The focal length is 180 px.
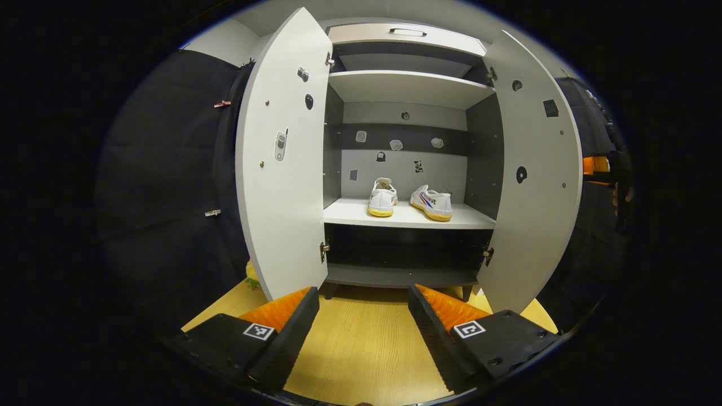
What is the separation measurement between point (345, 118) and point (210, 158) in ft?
2.484

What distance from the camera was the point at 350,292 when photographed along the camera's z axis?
1.762 feet

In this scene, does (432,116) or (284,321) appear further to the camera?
(432,116)

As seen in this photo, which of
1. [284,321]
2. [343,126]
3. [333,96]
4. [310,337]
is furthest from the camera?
[343,126]

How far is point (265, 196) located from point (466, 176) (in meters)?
0.641

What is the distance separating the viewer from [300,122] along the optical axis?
0.937 ft

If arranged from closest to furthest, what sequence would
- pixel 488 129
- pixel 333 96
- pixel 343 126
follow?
pixel 488 129 → pixel 333 96 → pixel 343 126

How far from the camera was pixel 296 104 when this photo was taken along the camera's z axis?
255 millimetres

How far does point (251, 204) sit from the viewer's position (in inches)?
7.61

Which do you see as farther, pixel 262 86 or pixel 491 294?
pixel 491 294

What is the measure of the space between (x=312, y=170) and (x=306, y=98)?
0.172 metres

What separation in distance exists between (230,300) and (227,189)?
66.4cm

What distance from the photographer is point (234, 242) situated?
839 millimetres

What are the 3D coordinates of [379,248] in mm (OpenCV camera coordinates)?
(71, 182, 625)

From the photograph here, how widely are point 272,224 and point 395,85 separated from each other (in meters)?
0.560

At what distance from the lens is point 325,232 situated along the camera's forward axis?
0.473 m

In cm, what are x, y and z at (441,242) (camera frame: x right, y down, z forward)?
(32.2, 17.2, 64.3)

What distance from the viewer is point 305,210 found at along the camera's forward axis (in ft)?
1.131

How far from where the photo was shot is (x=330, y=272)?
483mm

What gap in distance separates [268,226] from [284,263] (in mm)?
88

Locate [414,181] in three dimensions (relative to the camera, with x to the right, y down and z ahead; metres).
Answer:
(0.201, -0.096, 0.635)

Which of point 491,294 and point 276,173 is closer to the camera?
point 276,173

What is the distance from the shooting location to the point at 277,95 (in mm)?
200
